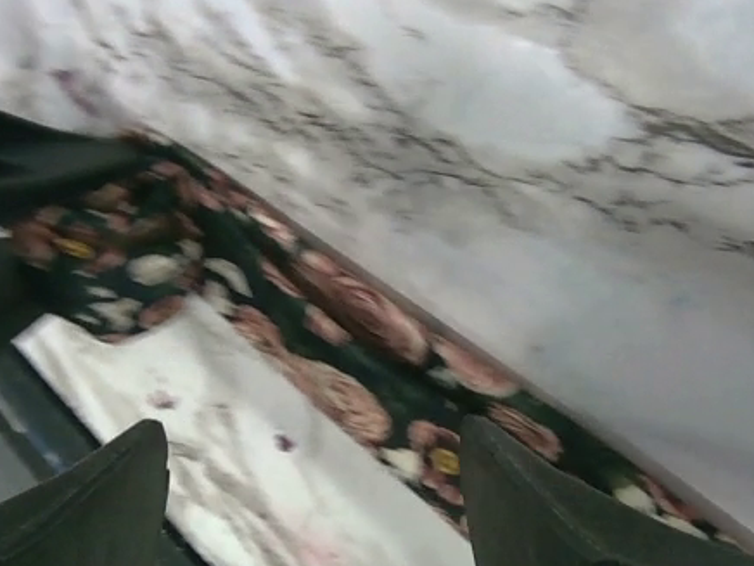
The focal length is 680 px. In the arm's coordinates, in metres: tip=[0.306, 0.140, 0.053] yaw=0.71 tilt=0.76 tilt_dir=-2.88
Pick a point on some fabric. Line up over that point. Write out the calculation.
Fabric: pixel (175, 231)
Spot straight below the gripper: (416, 355)
Error right in the picture ≈ -0.086 m
Error up in the picture ≈ 0.013 m
Picture right, in the arm's axes = (cos(yaw), sin(yaw)) = (cos(0.71), sin(0.71)) = (0.758, 0.652)
Picture up, in the arm's axes = (-sin(yaw), cos(yaw)) = (-0.652, 0.758)
Move = error right × picture right + error up × picture up = -0.086 × (0.758, 0.652) + 0.013 × (-0.652, 0.758) = (-0.074, -0.046) m
Target = tip + move = (0.306, 0.140) + (-0.074, -0.046) = (0.232, 0.094) m
Distance to move = √((-0.074)² + (-0.046)²) = 0.087 m
Lined up to begin with (within 0.02 m)? 0.087 ≥ 0.02, so no
